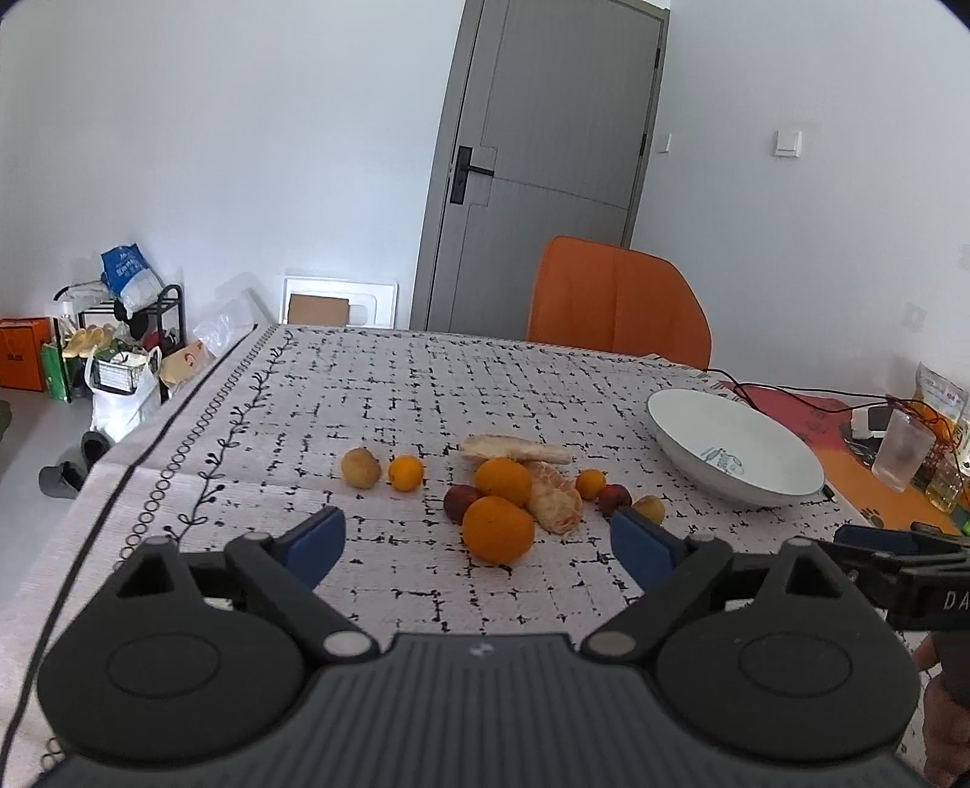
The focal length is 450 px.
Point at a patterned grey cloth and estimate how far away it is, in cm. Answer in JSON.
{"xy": [244, 453], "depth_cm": 29.7}
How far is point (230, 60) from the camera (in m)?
1.160
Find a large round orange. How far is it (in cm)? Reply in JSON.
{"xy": [496, 529], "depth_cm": 24.6}
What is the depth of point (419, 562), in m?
0.246
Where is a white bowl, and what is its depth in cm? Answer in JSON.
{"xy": [729, 447], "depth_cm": 43.7}
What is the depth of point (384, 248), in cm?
165.7
